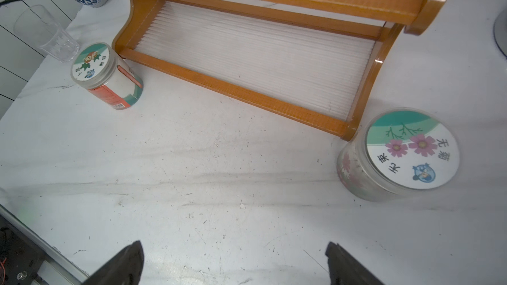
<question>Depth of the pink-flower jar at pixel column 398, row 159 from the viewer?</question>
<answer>Around 0.183 m</answer>
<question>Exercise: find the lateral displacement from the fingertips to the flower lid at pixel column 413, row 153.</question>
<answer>0.171 m right</answer>
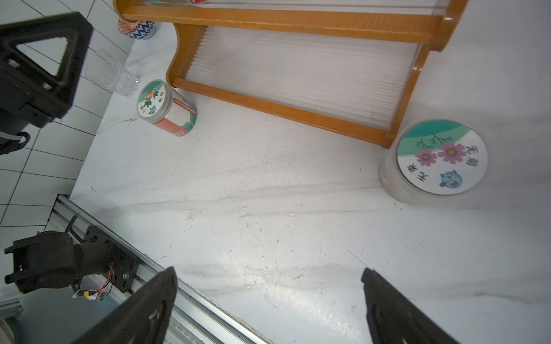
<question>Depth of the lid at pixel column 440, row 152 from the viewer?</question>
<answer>Around 0.200 m</answer>
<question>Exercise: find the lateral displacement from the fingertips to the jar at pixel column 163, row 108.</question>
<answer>0.206 m left</answer>
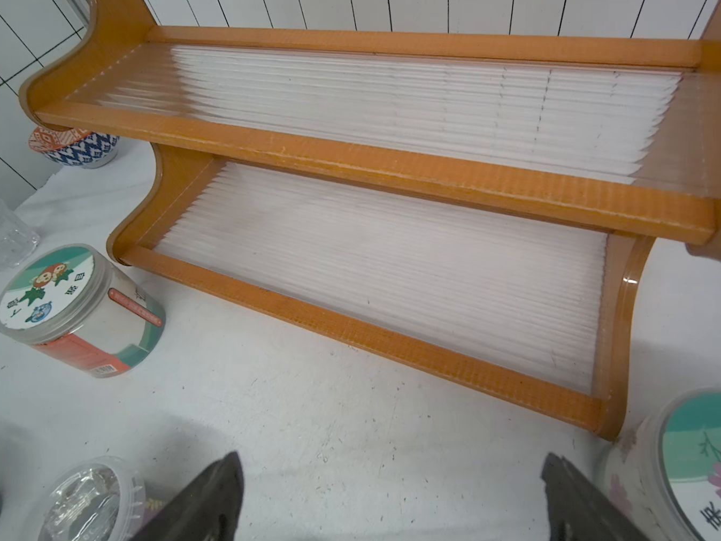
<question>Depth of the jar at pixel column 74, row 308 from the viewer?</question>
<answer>Around 0.281 m</answer>
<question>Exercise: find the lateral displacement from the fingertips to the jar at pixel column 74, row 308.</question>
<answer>0.249 m left</answer>
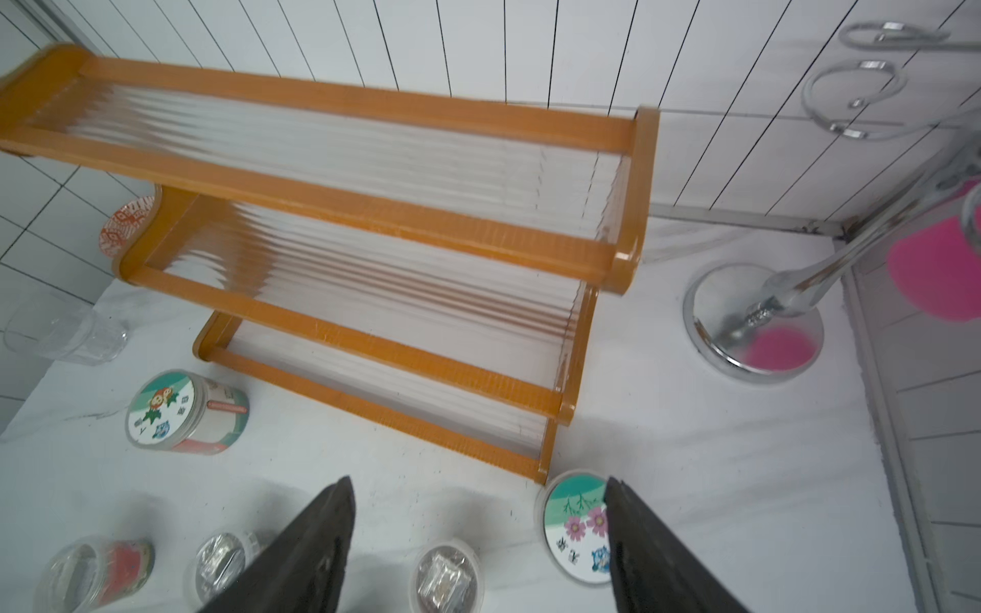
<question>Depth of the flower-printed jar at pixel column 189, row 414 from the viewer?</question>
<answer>Around 0.383 m</answer>
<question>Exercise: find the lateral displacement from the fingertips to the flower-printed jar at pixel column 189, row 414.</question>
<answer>0.323 m left</answer>
